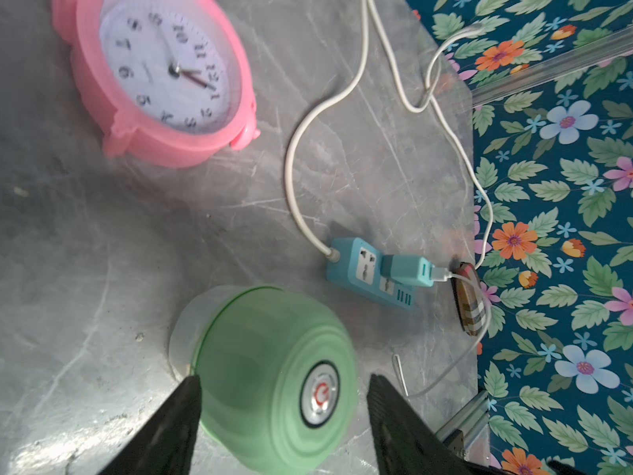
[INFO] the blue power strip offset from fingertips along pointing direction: 17.7 cm
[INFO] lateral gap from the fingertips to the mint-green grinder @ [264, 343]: left: 1.2 cm
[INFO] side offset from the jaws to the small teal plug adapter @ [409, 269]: right: 13.4 cm
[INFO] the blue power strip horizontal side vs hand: right
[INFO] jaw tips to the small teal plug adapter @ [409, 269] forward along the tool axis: 18.7 cm
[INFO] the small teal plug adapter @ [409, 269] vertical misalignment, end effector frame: down: 7.5 cm
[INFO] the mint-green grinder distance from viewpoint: 12.1 cm
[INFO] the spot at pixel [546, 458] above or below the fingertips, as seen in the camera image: below
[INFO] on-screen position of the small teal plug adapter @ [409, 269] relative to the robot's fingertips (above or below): above
